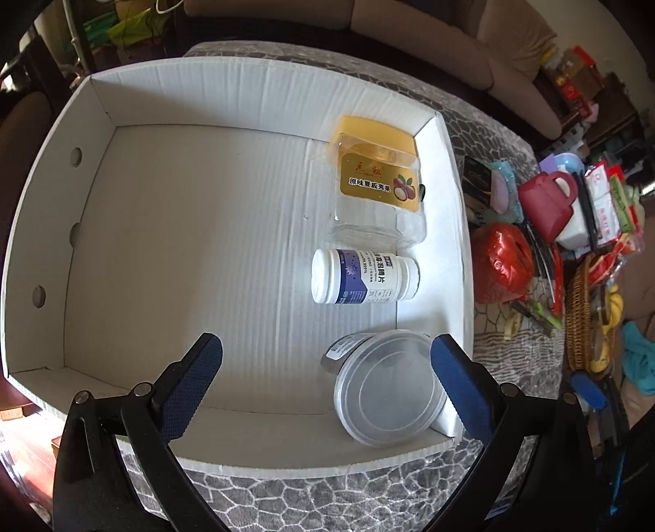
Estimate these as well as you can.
**Check whether the camera can see a white cardboard box. Reply YES or NO.**
YES.

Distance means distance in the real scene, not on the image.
**The point at column 250, row 319 from the point at column 327, row 241, distance?**
The actual distance between the point at column 250, row 319 and the point at column 327, row 241 is close to 11.3 centimetres.

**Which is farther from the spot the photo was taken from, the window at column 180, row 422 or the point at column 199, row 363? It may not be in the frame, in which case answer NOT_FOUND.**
NOT_FOUND

**please estimate depth for the point at column 374, row 56**
Judging by eye, the point at column 374, row 56 is 68.9 centimetres from the camera.

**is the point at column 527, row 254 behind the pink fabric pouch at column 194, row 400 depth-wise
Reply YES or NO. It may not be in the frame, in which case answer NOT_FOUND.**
NOT_FOUND

